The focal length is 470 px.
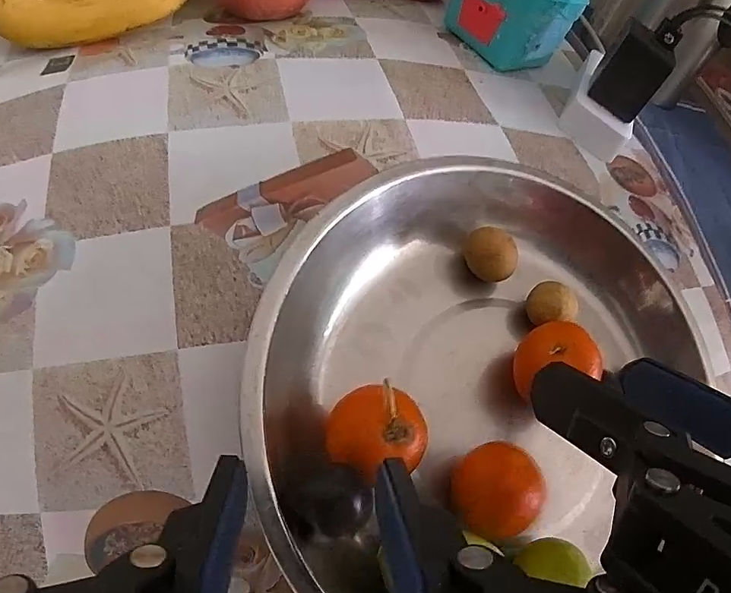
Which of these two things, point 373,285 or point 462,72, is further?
point 462,72

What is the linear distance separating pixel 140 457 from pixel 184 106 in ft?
0.616

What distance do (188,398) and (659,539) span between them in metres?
0.163

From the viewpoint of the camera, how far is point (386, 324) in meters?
0.200

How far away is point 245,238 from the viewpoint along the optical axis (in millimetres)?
206

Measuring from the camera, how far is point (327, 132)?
0.244m

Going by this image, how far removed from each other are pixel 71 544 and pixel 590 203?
0.936 ft

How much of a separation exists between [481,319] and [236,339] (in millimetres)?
111

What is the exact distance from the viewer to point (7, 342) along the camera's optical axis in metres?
0.160

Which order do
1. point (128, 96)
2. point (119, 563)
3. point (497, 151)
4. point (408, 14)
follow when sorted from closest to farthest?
1. point (119, 563)
2. point (128, 96)
3. point (497, 151)
4. point (408, 14)

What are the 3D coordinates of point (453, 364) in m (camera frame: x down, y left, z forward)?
(0.029, -0.039, 0.201)

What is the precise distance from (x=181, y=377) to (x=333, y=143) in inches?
5.72

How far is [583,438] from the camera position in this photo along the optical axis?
114 millimetres

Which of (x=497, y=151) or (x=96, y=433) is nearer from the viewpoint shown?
(x=96, y=433)

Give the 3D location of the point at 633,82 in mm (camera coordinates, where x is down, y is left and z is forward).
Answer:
(-146, -182, 252)

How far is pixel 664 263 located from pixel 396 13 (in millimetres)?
270

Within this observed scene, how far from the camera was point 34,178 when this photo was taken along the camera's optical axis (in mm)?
196

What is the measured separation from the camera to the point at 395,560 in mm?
86

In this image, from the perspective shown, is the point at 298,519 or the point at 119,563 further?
the point at 298,519

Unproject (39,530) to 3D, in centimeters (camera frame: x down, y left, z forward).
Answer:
(8.9, 12.5, 13.1)

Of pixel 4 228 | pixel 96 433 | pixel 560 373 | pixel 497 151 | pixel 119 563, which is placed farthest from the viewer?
pixel 497 151

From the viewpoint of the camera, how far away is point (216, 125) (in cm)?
23.2

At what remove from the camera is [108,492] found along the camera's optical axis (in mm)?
146
